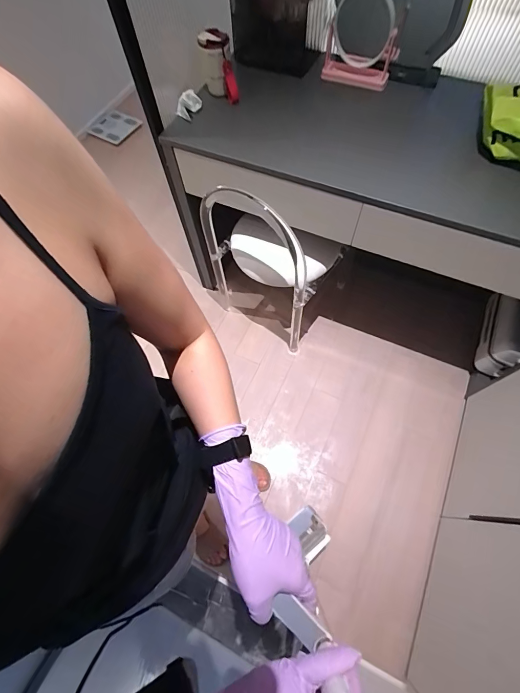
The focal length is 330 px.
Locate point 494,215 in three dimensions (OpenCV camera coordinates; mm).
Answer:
(754, -420, 1073)

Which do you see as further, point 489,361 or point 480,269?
point 489,361

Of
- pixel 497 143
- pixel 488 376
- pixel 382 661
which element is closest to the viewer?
pixel 497 143

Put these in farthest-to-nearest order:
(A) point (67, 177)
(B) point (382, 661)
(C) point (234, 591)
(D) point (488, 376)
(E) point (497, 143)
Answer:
(D) point (488, 376)
(C) point (234, 591)
(B) point (382, 661)
(E) point (497, 143)
(A) point (67, 177)

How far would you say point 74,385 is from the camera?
0.184 metres

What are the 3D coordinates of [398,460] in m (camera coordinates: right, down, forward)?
(0.550, 0.450, 1.321)

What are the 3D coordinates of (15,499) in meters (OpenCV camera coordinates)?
(-0.127, 0.079, 0.174)

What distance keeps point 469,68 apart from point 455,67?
0.268 ft

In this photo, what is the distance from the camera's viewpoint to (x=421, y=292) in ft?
5.007

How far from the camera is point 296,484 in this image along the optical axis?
1.265m

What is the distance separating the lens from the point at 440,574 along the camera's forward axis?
41.93 inches

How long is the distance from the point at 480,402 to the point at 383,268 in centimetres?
68.3

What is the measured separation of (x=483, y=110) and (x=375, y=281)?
78.0 cm

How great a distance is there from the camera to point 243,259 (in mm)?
1182

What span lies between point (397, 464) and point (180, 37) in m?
1.581

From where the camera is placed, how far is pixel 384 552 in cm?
117.8

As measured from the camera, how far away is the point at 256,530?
0.340 metres

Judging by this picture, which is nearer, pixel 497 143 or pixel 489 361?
pixel 497 143

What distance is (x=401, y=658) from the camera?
39.52 inches

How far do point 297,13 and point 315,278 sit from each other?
0.774 metres

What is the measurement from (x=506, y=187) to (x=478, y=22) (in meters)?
1.171

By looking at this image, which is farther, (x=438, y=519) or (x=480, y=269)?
(x=438, y=519)

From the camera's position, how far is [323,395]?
1420 mm
